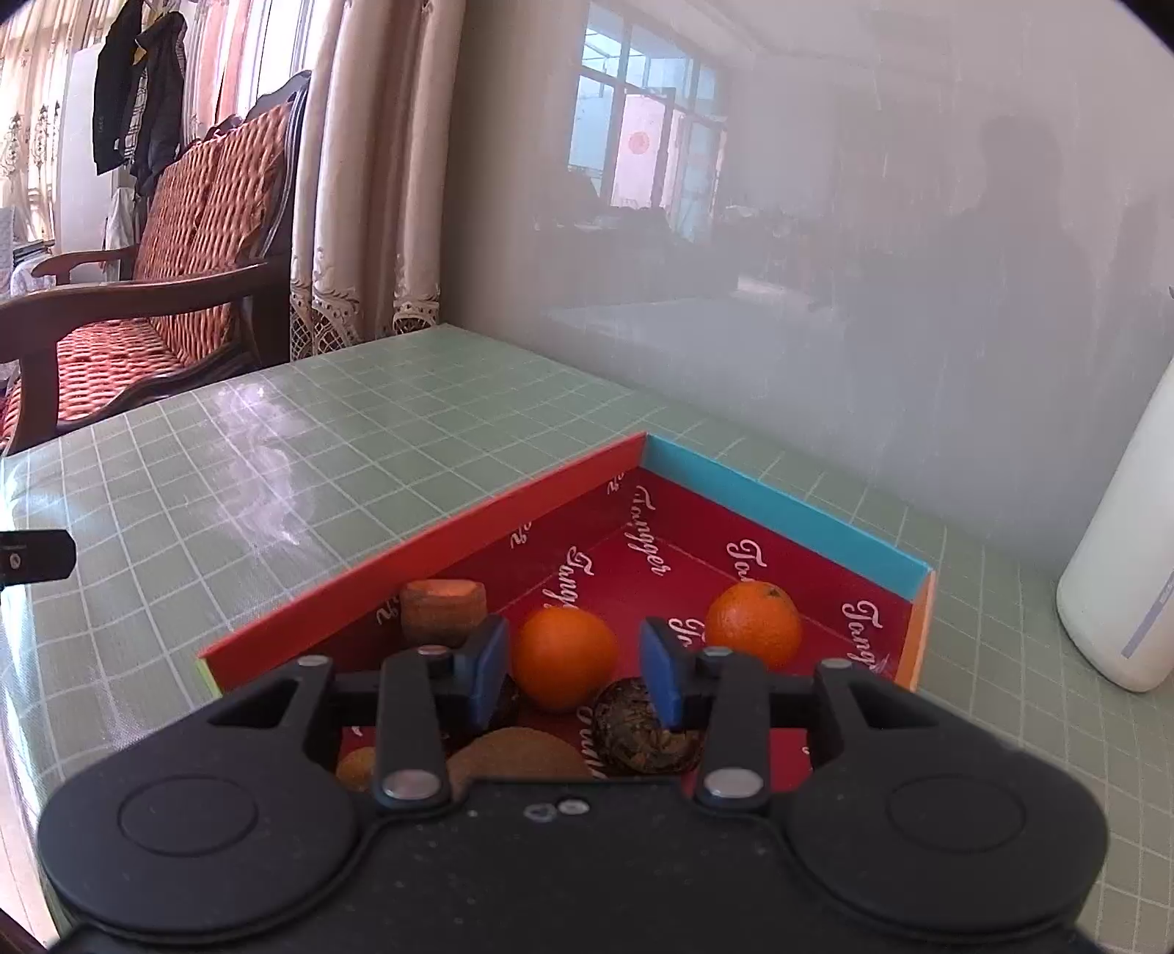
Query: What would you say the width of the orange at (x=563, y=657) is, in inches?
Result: 1.5
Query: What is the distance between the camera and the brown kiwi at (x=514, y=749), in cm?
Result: 13.3
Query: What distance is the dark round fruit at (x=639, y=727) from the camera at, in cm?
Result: 16.6
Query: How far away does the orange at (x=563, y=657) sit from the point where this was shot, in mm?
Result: 181
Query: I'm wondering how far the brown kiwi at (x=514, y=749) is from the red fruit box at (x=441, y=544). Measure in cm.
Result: 8.4
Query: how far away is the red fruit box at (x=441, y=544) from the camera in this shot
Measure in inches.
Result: 7.6
